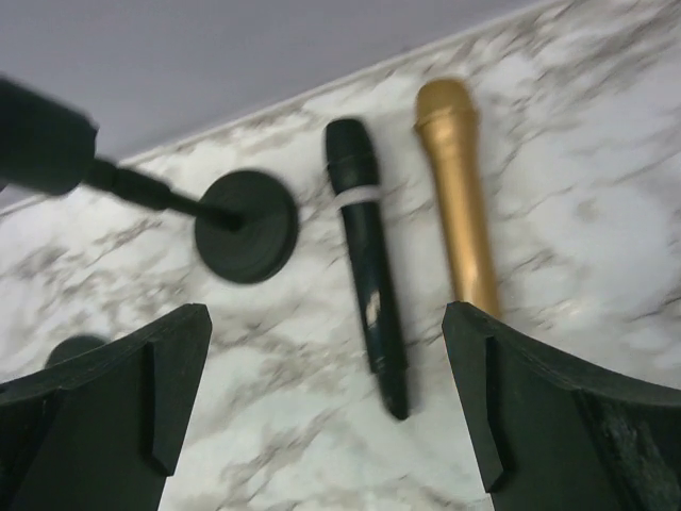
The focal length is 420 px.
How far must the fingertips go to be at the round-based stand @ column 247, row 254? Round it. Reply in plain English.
24 centimeters.

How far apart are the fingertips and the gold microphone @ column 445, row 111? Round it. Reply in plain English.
The gap is 21 centimeters.

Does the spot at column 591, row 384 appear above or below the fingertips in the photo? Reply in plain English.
The spot at column 591, row 384 appears below the fingertips in the photo.

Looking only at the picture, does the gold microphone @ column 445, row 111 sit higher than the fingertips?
Yes.

